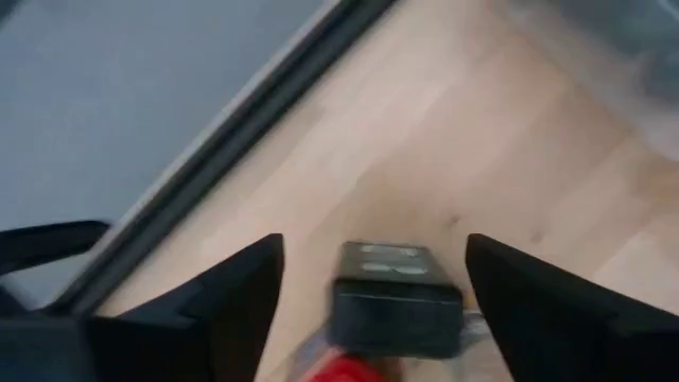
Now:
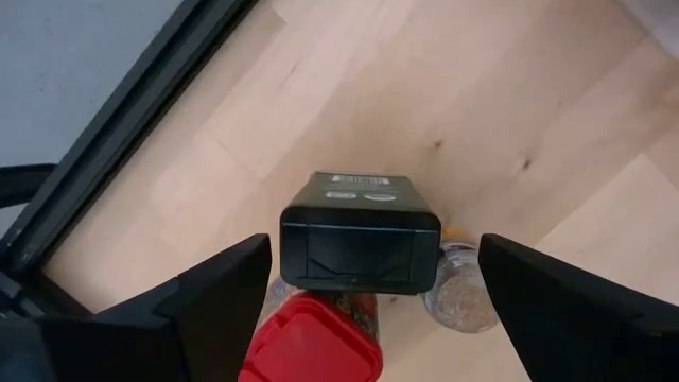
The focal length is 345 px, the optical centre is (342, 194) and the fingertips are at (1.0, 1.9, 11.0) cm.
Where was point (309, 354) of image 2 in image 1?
out of view
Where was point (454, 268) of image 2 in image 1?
[474, 336]
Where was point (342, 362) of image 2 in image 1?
out of view
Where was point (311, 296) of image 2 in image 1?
[349, 358]
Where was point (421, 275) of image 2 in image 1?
[447, 342]
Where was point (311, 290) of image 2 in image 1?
[350, 352]
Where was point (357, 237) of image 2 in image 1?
[390, 306]
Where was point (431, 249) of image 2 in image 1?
[454, 320]
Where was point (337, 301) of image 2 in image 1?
[368, 363]
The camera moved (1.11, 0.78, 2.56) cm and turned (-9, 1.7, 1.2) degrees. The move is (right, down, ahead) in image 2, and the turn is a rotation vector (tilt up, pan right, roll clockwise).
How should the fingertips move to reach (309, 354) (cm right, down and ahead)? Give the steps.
Match in image 1: out of view, so can't triangulate
Estimated depth ≈ 12.9 cm
Right of the camera = (x − centre x) × depth ÷ focal length = (309 − 342) × 12.9 ÷ 345 = -1.2 cm
Down from the camera = (y − centre y) × depth ÷ focal length = (354 − 194) × 12.9 ÷ 345 = 6.0 cm
From the fingertips = (right, down, depth) − fingertips = (-1.2, 6.0, 12.9) − (1.0, 1.9, 11.0) = (-2.2, 4.1, 1.9) cm
Is that point where the fingertips would close? no
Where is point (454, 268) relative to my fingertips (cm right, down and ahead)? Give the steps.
Match in image 1: (474, 336)
Lens distortion: small
Without the rotation = (474, 336) rotated by (9, -1.7, -1.2) degrees = (459, 272)
Disparity in x = 459 − 454 = 5 px, too small to triangulate
Estimated depth ≈ 14.6 cm
Right of the camera = (x − centre x) × depth ÷ focal length = (454 − 342) × 14.6 ÷ 345 = 4.7 cm
Down from the camera = (y − centre y) × depth ÷ focal length = (268 − 194) × 14.6 ÷ 345 = 3.1 cm
From the fingertips = (right, down, depth) − fingertips = (4.7, 3.1, 14.6) − (1.0, 1.9, 11.0) = (3.7, 1.2, 3.6) cm
Is that point where the fingertips would close? no
